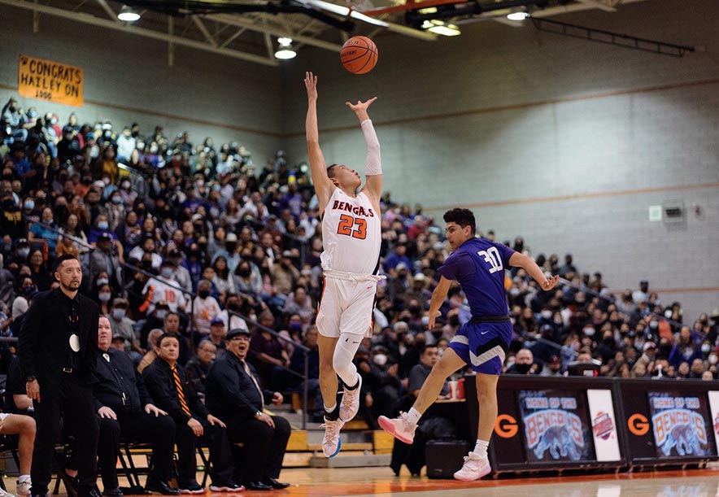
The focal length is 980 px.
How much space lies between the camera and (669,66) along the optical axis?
28.2m

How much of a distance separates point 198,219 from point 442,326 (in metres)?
5.64

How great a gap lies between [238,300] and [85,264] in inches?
108

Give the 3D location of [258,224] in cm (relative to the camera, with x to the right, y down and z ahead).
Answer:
(-248, -58, 2406)

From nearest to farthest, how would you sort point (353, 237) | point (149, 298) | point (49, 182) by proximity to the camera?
point (353, 237)
point (149, 298)
point (49, 182)

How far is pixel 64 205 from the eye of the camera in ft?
59.5

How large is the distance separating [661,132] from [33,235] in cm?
1829

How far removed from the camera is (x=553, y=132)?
30.2m

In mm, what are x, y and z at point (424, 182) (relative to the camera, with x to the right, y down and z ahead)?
(2159, -2172, 32406)

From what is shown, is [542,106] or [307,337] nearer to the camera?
[307,337]

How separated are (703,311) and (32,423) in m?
21.5

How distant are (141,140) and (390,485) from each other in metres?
18.1

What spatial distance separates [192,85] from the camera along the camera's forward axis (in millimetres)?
32125

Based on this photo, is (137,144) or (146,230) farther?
(137,144)

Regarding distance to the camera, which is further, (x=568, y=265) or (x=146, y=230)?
(x=568, y=265)

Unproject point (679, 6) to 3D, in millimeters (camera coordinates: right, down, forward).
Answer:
(9169, -6921, 28156)

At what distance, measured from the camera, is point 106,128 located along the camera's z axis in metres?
25.5

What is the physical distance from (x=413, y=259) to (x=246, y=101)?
1099 centimetres

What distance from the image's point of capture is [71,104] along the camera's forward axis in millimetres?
28172

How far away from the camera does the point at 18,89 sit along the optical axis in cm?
2681

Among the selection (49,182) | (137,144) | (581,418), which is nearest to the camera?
(581,418)

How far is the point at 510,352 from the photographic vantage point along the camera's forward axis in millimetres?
20594

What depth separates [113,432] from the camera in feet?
33.7
